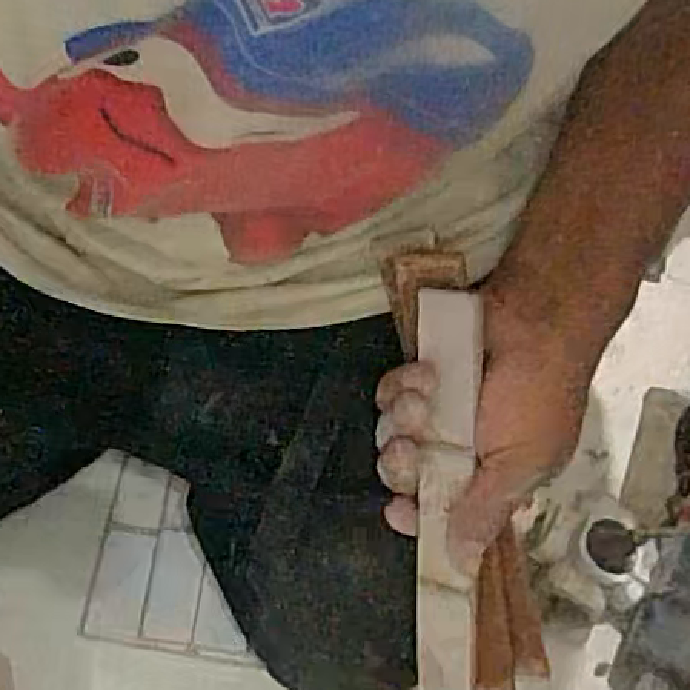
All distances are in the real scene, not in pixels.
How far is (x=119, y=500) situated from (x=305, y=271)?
0.304 m

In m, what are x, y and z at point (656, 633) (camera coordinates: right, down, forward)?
(0.206, 0.192, 0.621)

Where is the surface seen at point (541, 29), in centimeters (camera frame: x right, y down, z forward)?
(6.3, -10.5, 28.7)

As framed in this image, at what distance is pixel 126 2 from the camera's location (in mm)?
247

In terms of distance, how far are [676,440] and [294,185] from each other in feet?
1.640

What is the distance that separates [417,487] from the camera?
0.462 metres

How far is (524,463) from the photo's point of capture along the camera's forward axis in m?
0.426

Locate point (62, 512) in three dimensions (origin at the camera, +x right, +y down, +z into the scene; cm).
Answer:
(-22.5, 13.0, 66.5)

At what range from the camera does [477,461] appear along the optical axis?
0.436 m

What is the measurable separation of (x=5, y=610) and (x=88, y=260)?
0.290 m

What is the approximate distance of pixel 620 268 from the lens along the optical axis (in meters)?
0.420

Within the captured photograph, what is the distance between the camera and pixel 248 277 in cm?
48.8

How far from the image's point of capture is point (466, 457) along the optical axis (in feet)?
1.442

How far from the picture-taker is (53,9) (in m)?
0.243

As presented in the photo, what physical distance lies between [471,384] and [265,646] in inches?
9.57

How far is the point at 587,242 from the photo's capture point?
1.375 ft
